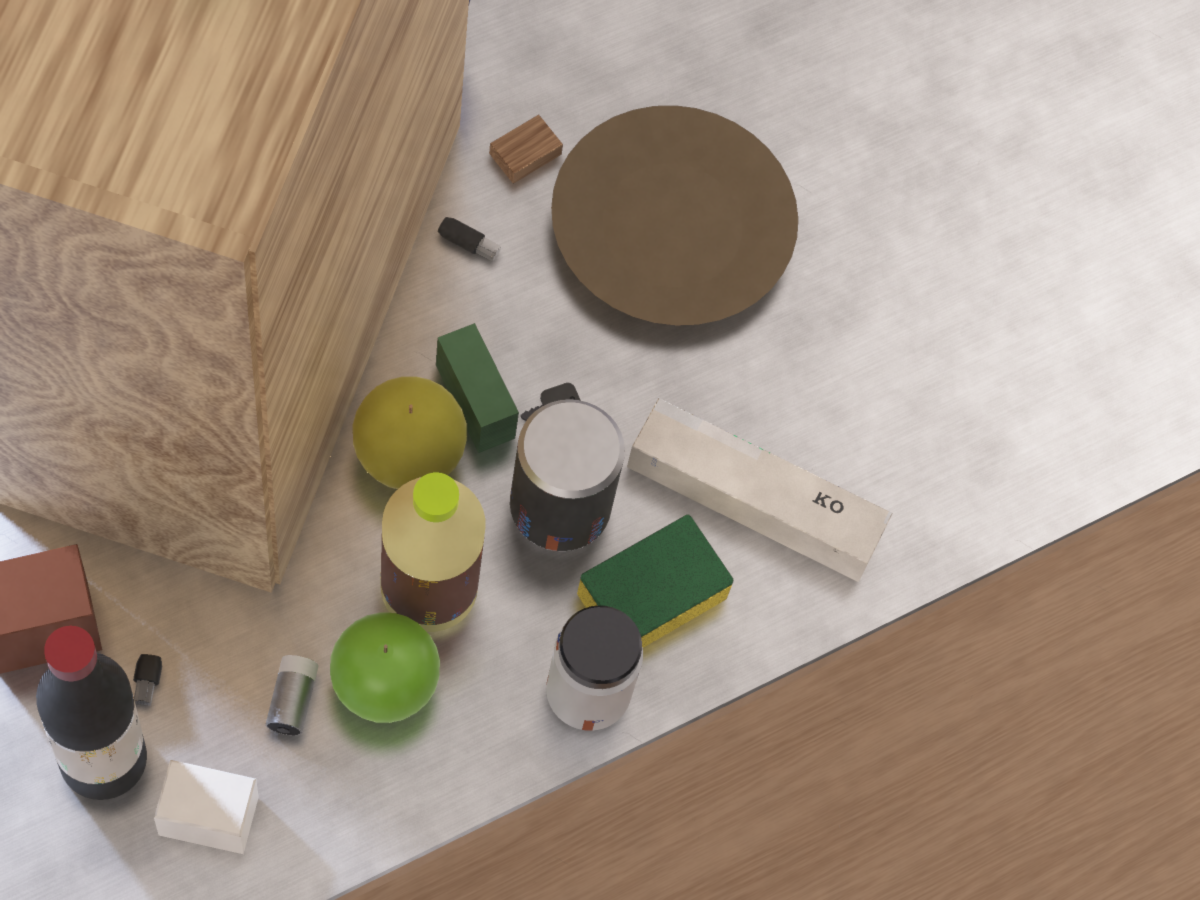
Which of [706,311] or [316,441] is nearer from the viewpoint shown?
[316,441]

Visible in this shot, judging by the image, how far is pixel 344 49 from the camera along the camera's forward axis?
1.460 meters

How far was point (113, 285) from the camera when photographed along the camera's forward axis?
1470mm

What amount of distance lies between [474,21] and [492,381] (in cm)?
33.5

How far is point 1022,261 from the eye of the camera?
2.017 m

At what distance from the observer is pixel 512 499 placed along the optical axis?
1873mm

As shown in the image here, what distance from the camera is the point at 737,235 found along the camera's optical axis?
2000mm

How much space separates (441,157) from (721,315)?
0.243 metres

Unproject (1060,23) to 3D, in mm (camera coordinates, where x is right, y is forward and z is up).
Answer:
(369, 2106, 342)

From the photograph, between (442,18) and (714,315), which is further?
(714,315)

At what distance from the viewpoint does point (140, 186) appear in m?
1.404

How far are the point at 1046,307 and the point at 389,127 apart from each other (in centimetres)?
57.6

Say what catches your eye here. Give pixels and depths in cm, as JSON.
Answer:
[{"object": "plug", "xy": [146, 677], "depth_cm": 181.6}, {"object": "bottle", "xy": [90, 717], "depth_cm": 164.9}]

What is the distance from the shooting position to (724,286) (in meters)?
1.976

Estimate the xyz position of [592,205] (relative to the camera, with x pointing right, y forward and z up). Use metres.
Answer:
(-0.006, 1.995, 0.186)

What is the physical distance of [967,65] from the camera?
208.2 cm

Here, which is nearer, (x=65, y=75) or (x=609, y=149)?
(x=65, y=75)

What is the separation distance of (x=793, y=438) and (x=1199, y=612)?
0.816 m
